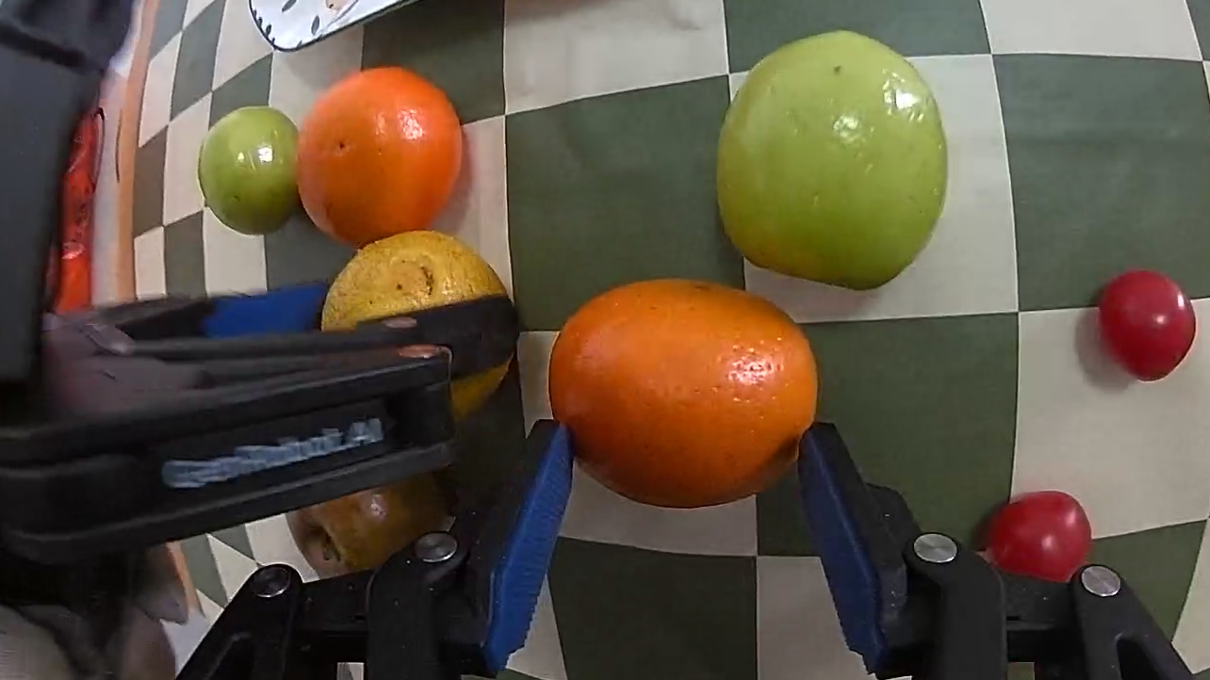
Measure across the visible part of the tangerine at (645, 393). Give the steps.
Real size ≈ 5.7 cm
Edge pixels: (549, 393), (816, 393)
Size in pixels = 816 - 549 = 267 px
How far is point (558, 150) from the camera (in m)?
0.182
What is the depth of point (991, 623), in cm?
5.4
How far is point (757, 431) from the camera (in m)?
0.110
